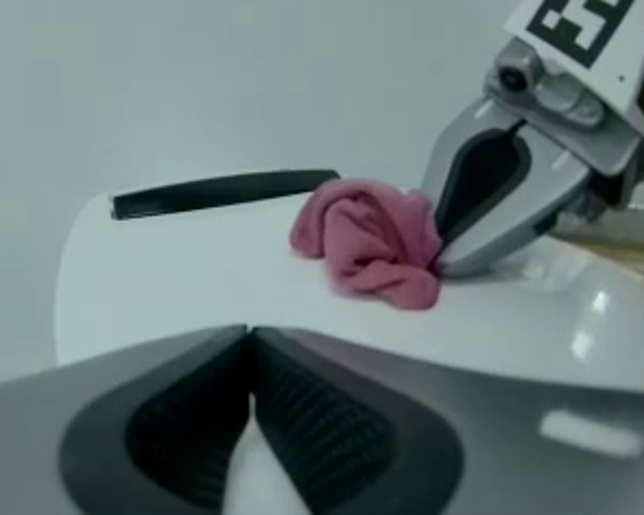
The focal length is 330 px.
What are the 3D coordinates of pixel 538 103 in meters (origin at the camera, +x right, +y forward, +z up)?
(0.124, 0.161, 0.076)

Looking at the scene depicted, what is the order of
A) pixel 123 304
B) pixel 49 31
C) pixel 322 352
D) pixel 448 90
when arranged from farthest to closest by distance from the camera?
pixel 448 90
pixel 49 31
pixel 123 304
pixel 322 352

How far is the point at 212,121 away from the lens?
540 millimetres

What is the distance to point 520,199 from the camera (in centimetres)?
17.3

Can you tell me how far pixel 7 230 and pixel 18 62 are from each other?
280 mm

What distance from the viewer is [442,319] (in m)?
0.19

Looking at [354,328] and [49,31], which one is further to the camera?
[49,31]

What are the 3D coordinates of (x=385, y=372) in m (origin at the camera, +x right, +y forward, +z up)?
(0.015, 0.082, -0.027)

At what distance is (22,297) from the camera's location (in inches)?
16.48

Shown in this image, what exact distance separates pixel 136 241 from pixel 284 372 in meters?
0.21

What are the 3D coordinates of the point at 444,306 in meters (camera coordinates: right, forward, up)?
(0.070, 0.197, -0.030)

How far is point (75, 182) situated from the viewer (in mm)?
426

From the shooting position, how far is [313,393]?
3.42 inches

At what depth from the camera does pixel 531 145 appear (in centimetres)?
17.3

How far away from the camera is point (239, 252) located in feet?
0.82

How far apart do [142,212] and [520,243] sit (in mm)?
315

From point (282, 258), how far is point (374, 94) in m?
0.69

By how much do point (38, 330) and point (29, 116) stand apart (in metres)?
0.37

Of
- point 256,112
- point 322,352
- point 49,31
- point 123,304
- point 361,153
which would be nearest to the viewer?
point 322,352

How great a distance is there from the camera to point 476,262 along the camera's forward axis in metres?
0.19

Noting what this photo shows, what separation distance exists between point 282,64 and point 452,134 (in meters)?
0.52

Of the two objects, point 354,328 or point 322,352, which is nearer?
point 322,352

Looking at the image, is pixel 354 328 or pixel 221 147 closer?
pixel 354 328
